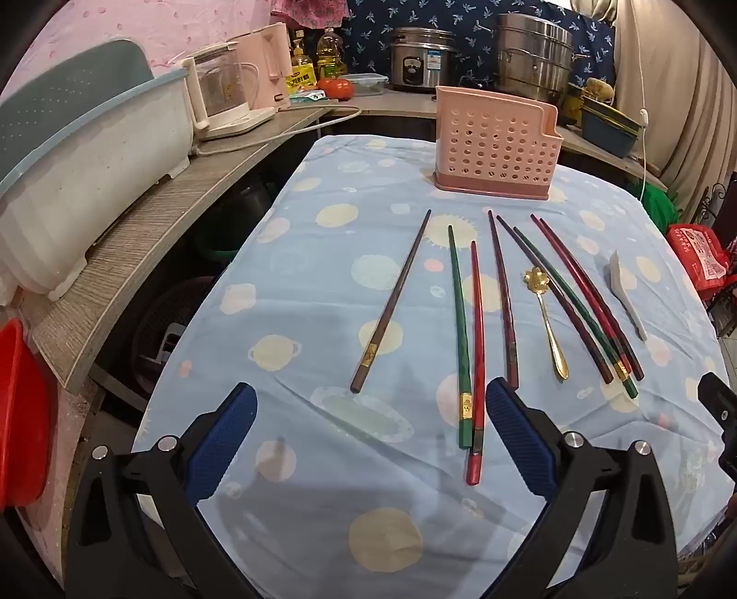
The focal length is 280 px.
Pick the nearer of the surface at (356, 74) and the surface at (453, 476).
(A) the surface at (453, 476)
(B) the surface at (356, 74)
(A)
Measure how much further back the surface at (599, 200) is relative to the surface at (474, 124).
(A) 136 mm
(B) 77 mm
(B)
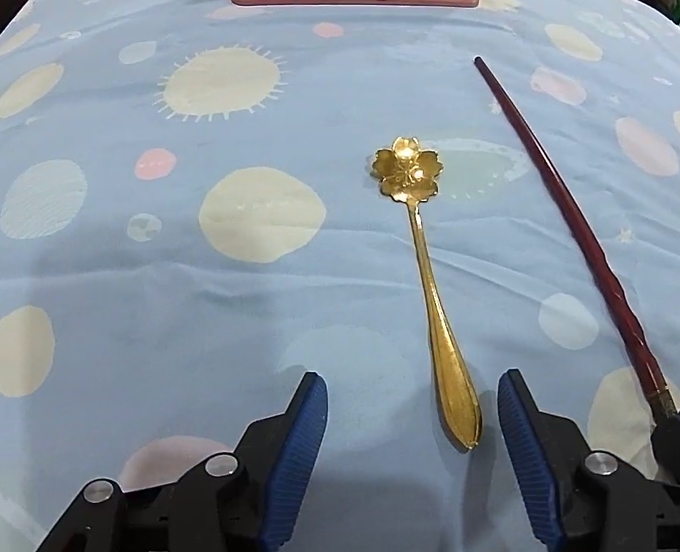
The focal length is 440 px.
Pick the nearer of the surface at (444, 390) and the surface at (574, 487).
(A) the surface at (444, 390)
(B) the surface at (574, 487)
(B)
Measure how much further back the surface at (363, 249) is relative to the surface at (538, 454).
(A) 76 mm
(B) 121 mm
(A)
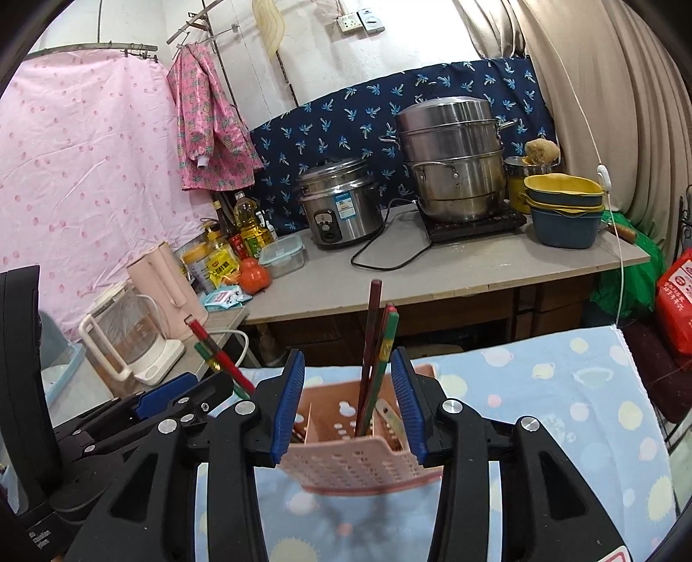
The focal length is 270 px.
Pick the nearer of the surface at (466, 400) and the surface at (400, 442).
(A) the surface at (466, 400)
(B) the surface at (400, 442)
(B)
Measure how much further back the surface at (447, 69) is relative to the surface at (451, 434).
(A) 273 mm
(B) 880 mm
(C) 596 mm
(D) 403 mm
(C)
